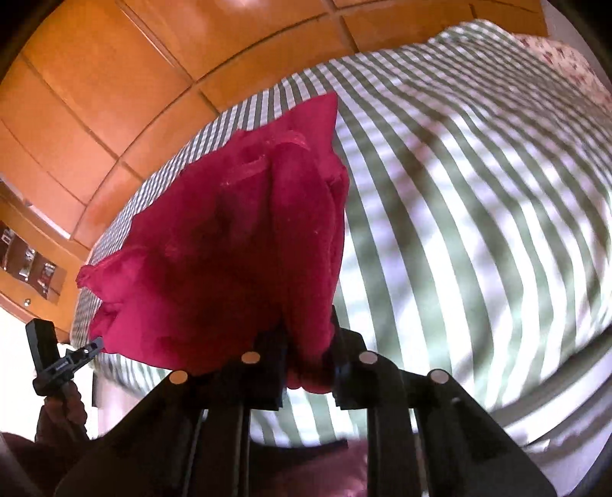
Question: between pixel (x=240, y=367) and pixel (x=458, y=153) which is further from camera
Answer: Given pixel (x=240, y=367) and pixel (x=458, y=153), the farther one from the lens is pixel (x=458, y=153).

Question: How far back from the lens is pixel (x=307, y=75)?
Answer: Pixel (x=307, y=75) lies at roughly 0.399 m from the camera.

Question: Please report the distance between the lens and pixel (x=326, y=429).
Answer: The camera is separated from pixel (x=326, y=429) by 0.142 m.

Question: Give me the range from the camera to pixel (x=459, y=185).
Answer: Pixel (x=459, y=185) appears at a camera distance of 0.147 m.

